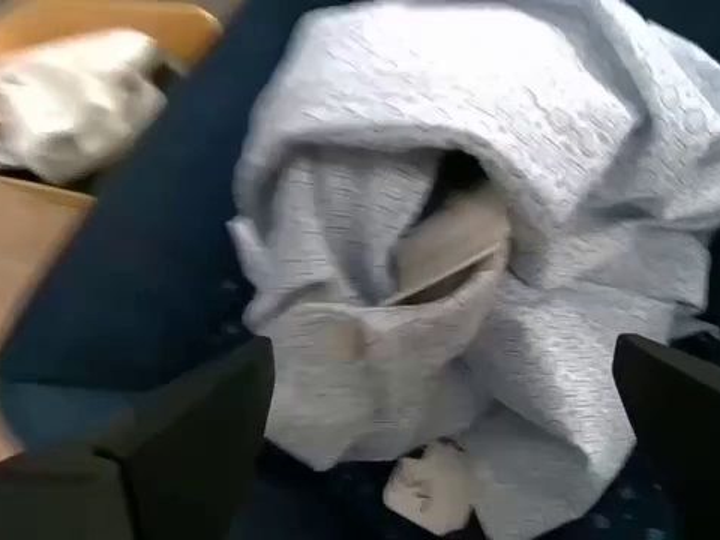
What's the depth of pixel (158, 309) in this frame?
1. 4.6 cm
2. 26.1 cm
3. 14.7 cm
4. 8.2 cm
2.
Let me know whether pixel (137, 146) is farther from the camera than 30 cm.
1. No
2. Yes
1.
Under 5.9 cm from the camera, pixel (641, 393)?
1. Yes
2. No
2.
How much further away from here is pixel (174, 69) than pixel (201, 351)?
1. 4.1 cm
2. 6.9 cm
2.
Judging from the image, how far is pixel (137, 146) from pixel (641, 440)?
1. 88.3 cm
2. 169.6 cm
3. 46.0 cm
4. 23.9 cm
4.
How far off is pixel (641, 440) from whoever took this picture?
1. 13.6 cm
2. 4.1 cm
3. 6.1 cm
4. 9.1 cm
4.
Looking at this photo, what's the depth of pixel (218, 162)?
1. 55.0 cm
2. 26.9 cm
2.
